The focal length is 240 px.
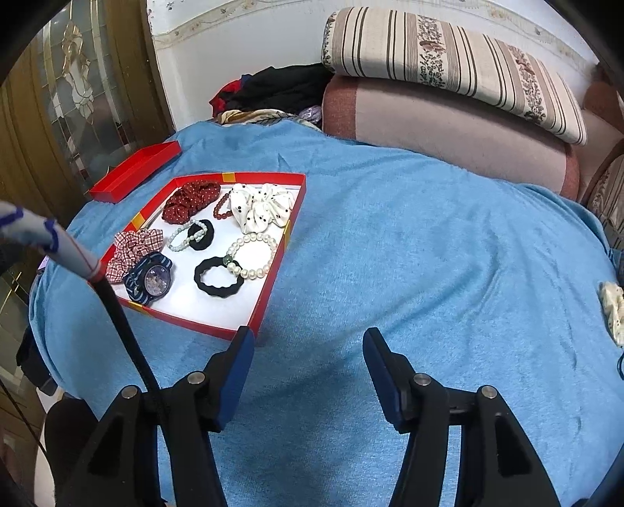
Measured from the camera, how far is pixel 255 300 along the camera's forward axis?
0.241 metres

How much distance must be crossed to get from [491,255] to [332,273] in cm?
22.7

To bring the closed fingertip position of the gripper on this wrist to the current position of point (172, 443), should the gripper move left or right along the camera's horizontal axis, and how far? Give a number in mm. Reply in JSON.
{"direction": "left", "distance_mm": 39}

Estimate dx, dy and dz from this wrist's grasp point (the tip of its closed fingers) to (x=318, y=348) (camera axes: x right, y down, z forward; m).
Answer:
(0.008, 0.034, 0.077)

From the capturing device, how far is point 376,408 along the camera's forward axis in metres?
0.166

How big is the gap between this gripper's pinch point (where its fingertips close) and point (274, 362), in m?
0.089

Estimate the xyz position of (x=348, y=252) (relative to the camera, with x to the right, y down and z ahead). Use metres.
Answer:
(0.047, -0.020, 0.280)

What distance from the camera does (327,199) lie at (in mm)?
350

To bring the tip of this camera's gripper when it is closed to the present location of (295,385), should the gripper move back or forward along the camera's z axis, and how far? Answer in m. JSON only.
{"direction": "forward", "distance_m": 0.054}

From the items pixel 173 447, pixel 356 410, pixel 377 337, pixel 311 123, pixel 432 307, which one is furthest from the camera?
pixel 311 123

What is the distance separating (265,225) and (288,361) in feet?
0.560

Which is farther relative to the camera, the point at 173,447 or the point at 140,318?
the point at 140,318

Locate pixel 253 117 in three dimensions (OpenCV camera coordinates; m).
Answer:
(-0.160, -0.446, 0.590)

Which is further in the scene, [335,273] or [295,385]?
[335,273]

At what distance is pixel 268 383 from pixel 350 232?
0.666 feet

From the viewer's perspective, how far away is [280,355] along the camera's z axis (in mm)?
204

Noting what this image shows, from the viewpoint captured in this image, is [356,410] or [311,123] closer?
[356,410]

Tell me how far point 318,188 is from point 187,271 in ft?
0.774

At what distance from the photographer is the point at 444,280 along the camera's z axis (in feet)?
0.789

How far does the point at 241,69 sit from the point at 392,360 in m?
1.120

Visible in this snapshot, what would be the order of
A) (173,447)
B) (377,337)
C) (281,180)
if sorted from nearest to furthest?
(173,447) → (377,337) → (281,180)

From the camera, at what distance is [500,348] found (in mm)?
182

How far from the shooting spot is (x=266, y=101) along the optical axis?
0.597 metres

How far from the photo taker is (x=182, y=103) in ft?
2.939

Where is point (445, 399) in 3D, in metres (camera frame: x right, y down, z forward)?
(0.046, 0.044, 0.062)

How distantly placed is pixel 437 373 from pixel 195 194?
0.400 meters

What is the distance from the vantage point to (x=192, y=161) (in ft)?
1.691
